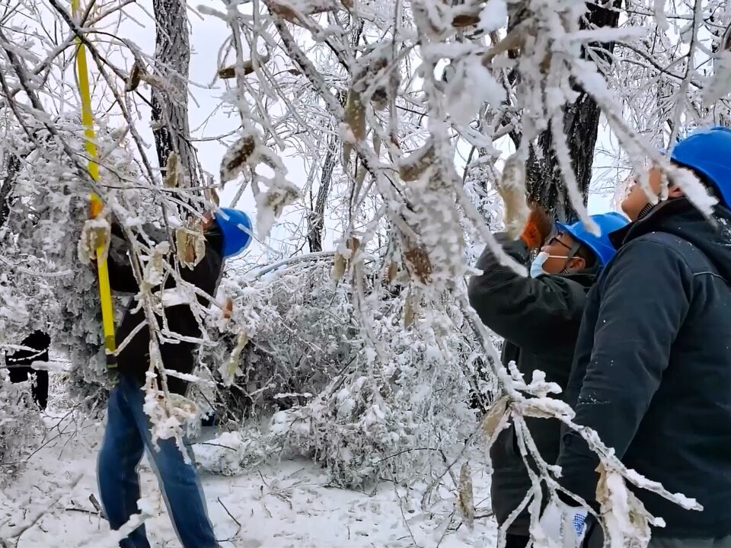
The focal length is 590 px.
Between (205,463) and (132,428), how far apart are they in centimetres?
154

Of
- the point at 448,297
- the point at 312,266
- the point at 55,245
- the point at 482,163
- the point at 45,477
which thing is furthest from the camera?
the point at 312,266

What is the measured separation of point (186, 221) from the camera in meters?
1.48

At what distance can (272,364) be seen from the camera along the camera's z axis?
445 centimetres

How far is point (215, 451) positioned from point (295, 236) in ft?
8.63

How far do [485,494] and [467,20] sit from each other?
368 cm

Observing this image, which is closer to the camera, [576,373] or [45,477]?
[576,373]

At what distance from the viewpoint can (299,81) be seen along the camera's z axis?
138 inches

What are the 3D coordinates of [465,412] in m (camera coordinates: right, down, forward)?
(0.72, 1.00, 4.24)

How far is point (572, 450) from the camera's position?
1.28 metres

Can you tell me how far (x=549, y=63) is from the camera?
482 millimetres

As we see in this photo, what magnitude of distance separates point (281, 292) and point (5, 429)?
2.05 m

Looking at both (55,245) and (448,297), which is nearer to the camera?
(448,297)

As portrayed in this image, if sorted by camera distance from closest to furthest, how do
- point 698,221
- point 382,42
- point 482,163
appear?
point 382,42 → point 482,163 → point 698,221

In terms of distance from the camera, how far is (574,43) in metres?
0.47

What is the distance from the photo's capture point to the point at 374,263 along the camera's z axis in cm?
385

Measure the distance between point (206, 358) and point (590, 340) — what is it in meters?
2.95

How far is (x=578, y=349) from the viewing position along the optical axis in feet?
4.71

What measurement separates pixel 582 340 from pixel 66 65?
208 cm

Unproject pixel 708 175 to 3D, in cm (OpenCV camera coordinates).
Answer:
(80, -23, 137)

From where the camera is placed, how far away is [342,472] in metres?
3.83

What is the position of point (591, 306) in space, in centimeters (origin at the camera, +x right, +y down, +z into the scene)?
(55, 8, 143)

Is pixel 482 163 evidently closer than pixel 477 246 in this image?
Yes
